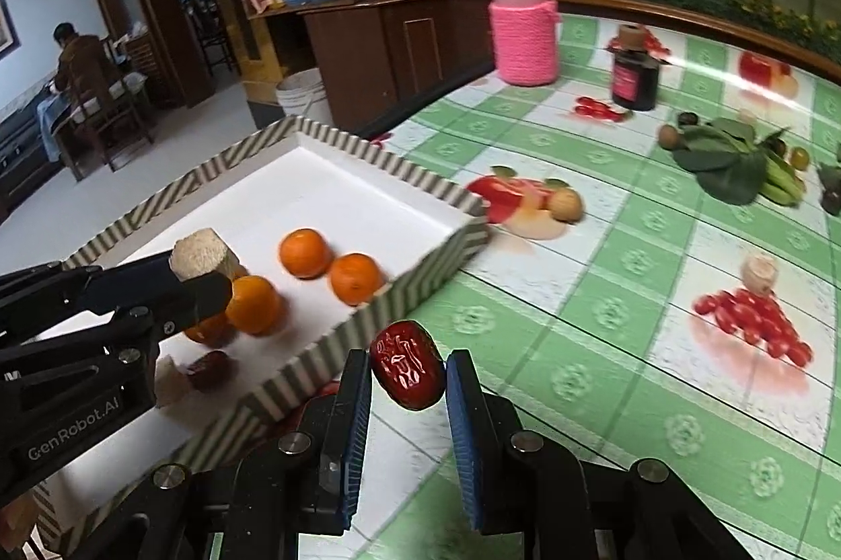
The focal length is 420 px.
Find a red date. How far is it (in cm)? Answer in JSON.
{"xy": [406, 362], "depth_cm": 11.6}
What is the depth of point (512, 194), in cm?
30.6
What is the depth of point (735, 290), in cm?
20.3
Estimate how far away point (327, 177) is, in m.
0.34
